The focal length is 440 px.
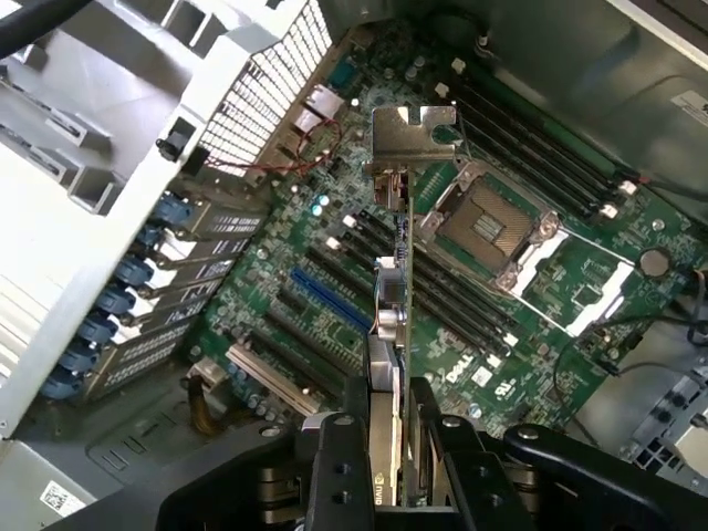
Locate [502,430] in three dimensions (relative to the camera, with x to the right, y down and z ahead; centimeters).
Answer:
(11.7, 12.6, 33.9)

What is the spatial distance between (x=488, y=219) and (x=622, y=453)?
0.215m

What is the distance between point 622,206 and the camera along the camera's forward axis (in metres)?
0.316

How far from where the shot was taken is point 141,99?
0.363 m

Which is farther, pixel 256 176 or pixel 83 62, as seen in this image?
pixel 83 62

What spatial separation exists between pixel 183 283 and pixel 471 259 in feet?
0.678

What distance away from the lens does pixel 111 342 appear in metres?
0.251

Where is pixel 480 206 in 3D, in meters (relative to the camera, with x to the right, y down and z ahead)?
(0.095, -0.048, 0.325)

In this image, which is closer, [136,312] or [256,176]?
[136,312]

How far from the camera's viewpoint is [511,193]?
32.3 cm

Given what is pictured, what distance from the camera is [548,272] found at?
0.325m

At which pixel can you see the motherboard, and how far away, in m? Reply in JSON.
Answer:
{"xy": [576, 283], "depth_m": 0.324}

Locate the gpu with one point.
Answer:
(393, 299)

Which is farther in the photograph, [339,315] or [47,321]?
[339,315]

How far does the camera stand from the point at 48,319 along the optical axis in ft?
0.677

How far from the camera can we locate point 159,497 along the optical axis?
7.7cm

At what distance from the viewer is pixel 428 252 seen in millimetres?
333

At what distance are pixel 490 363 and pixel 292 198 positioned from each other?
19.7 centimetres

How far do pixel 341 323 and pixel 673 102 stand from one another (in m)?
0.250
